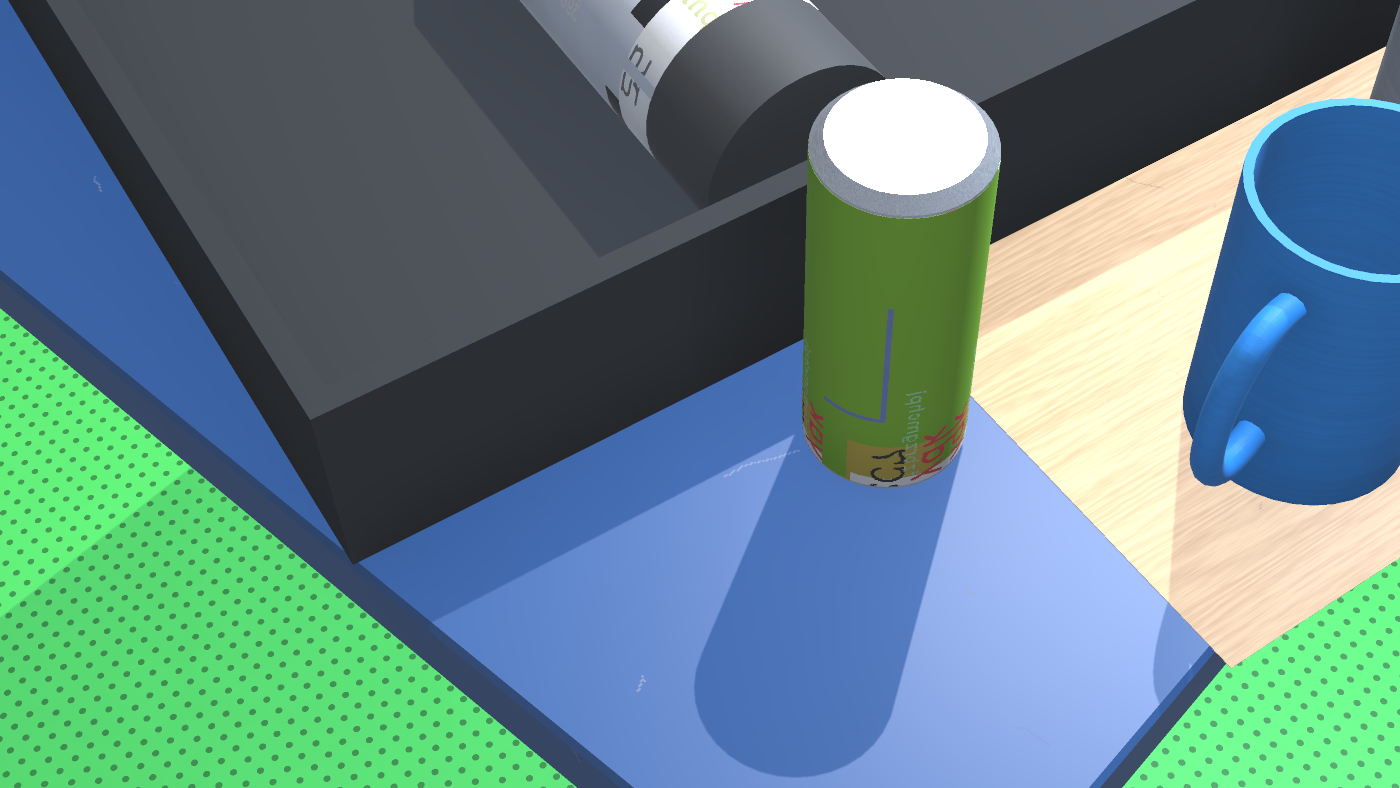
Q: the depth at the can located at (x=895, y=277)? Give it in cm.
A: 55.9
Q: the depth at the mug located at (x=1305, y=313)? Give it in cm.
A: 57.1
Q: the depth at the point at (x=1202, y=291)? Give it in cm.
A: 69.1
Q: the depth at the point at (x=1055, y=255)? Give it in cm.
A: 70.3
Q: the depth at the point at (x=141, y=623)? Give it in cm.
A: 152.7
